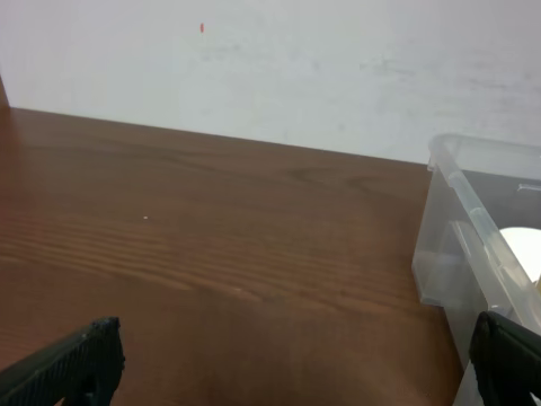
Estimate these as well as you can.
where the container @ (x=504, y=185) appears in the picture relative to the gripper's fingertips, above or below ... Above.
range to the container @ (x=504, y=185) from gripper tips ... 0.345 meters.
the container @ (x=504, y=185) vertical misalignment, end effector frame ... 0.070 meters down.
